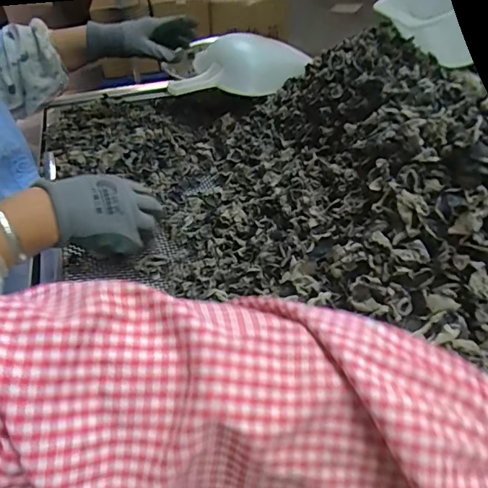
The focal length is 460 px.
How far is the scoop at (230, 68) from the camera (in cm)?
80.8
